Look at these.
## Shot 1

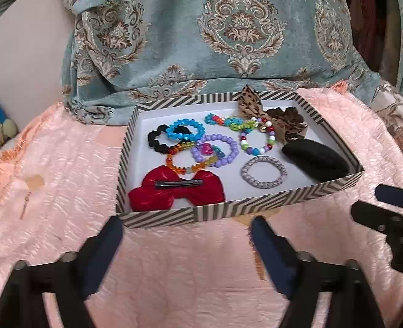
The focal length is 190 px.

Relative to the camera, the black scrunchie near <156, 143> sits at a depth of 27.9 cm.
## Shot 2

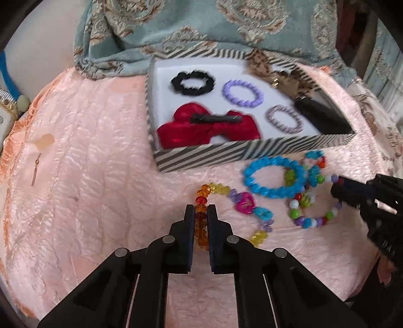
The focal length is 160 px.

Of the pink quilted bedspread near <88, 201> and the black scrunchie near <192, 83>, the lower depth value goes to the pink quilted bedspread.
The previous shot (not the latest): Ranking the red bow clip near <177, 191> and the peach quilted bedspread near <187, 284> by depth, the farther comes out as the red bow clip.
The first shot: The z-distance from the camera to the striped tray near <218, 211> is 18.6 cm.
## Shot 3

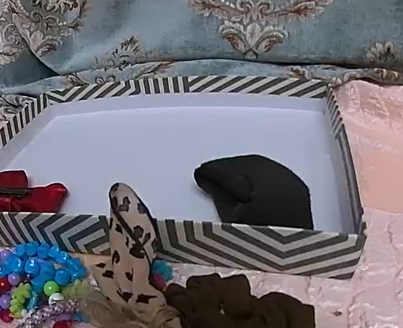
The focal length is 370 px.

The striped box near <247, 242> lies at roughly 19.1 cm from the camera.
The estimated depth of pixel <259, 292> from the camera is 18.9 cm.
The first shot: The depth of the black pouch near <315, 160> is 22.4 cm.
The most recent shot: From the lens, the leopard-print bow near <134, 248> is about 14.8 cm away.
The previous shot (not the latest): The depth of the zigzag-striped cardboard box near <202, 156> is 12.9 cm.
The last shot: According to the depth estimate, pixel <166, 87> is 39.8 cm from the camera.
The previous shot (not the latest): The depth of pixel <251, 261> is 6.1 cm.
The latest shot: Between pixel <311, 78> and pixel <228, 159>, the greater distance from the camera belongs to pixel <311, 78>.
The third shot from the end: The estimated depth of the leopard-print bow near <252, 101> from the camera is 31.9 cm.
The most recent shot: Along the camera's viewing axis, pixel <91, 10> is 49.1 cm out.
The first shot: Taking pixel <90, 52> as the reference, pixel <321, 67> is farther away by 8.3 cm.
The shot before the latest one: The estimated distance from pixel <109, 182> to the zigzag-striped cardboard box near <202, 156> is 9.3 cm.
